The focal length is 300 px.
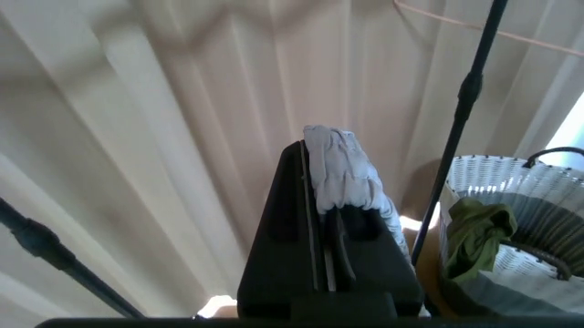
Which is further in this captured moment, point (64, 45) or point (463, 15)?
point (463, 15)

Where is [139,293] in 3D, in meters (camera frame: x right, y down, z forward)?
(-0.403, 0.354, 0.803)

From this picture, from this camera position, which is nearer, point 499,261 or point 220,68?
point 220,68

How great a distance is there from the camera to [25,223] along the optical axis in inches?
14.28

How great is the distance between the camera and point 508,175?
0.858 meters

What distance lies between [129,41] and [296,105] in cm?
35.7

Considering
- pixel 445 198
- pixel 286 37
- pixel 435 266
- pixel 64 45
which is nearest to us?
pixel 64 45

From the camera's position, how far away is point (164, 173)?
64.3cm

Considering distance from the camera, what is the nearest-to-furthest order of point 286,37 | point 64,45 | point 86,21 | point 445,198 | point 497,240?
point 86,21 < point 64,45 < point 286,37 < point 497,240 < point 445,198

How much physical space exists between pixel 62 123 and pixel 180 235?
0.415 m

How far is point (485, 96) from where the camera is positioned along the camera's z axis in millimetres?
841

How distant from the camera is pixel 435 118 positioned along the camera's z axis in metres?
0.826

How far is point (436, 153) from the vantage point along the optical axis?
3.062 ft

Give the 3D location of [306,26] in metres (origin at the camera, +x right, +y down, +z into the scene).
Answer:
(0.034, -0.249, 0.537)

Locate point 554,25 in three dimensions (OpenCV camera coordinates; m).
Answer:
(0.687, -0.355, 0.755)

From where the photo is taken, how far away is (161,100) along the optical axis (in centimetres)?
44.9

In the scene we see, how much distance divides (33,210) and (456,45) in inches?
36.79

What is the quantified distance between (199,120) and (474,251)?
671 millimetres

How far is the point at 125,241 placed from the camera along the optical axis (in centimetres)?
68.4

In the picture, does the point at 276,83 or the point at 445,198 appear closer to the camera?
the point at 276,83

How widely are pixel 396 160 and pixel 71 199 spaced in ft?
2.642

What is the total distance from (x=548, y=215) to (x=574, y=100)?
47.5 centimetres

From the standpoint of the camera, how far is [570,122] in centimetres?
110.9
